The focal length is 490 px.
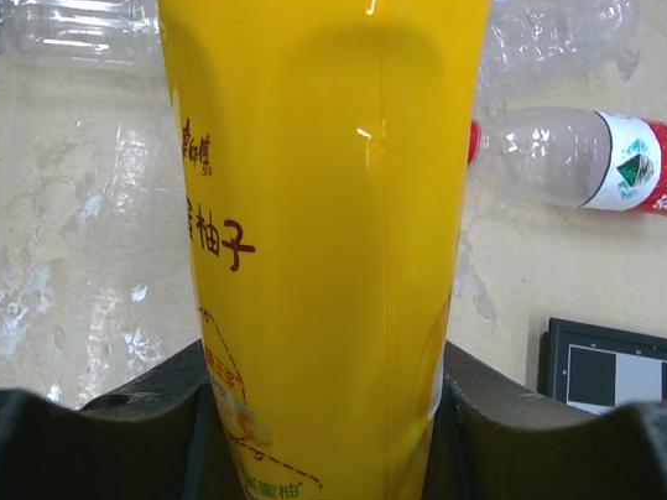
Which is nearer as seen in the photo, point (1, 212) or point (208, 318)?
point (208, 318)

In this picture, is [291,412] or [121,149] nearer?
[291,412]

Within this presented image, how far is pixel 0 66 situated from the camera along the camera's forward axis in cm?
29.3

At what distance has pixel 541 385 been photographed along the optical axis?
0.318 metres

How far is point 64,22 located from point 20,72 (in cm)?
5.2

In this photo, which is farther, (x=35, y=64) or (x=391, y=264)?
(x=35, y=64)

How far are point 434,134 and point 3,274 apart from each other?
292 mm

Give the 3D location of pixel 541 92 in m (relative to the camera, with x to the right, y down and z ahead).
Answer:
(0.160, -0.122, 0.374)

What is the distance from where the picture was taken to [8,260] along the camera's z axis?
0.274m

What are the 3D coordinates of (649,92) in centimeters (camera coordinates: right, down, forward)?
(25.9, -13.0, 39.6)

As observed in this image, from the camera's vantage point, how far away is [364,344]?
0.228 feet

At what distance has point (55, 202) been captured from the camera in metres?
0.285

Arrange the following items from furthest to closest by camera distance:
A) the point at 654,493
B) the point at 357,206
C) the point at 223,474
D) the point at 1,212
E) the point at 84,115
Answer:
the point at 84,115 > the point at 1,212 > the point at 223,474 > the point at 357,206 > the point at 654,493

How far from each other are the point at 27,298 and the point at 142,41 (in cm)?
16.4

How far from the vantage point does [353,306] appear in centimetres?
6.7

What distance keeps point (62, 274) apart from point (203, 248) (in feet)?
0.830

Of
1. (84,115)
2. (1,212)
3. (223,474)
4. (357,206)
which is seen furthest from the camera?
(84,115)

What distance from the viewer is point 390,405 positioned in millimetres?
76

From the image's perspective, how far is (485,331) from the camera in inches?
12.87

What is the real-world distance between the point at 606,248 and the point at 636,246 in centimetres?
2.7

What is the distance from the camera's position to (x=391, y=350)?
0.071 meters

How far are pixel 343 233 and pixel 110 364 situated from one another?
258 millimetres

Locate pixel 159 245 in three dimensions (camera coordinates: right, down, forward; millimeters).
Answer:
(-105, -3, 293)
